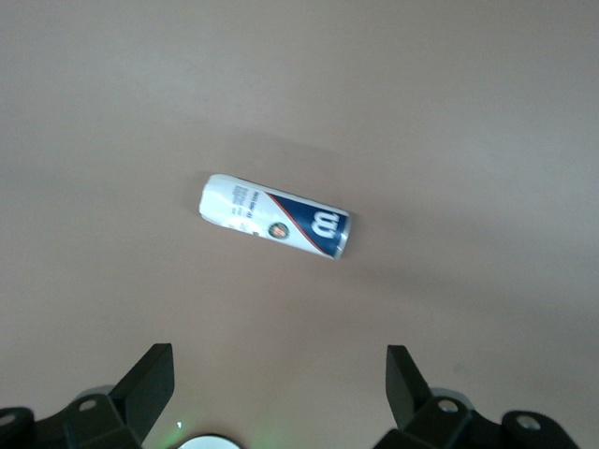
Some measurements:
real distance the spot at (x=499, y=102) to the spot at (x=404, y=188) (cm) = 18.6
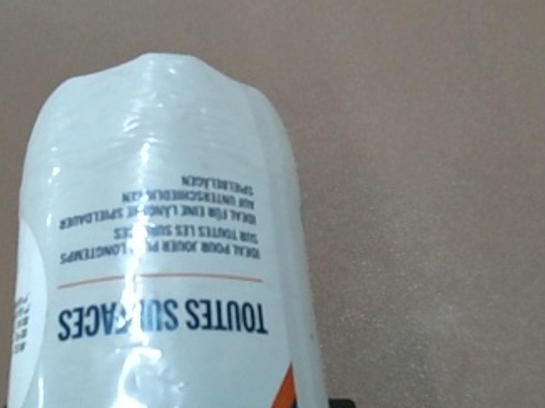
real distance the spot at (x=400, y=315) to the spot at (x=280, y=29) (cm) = 12.0
